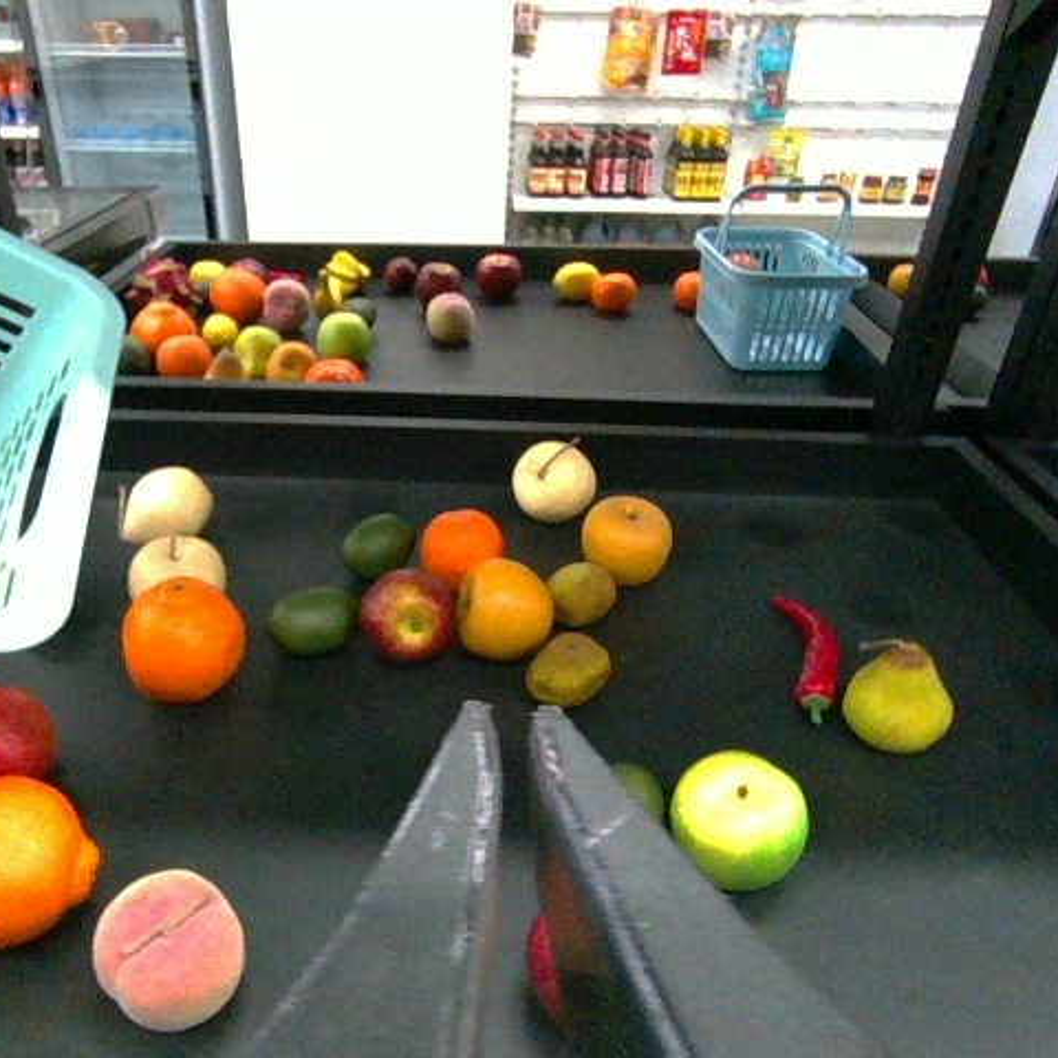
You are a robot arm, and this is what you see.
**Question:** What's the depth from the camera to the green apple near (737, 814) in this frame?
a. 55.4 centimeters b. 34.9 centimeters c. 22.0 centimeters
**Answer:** a. 55.4 centimeters

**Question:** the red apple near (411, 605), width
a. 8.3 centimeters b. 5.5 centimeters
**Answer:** a. 8.3 centimeters

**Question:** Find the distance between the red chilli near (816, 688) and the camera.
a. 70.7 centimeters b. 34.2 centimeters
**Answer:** a. 70.7 centimeters

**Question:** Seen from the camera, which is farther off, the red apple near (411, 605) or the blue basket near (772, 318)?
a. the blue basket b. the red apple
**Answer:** a. the blue basket

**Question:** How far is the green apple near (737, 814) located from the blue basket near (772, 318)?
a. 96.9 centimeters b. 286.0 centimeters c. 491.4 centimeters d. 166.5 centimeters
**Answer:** a. 96.9 centimeters

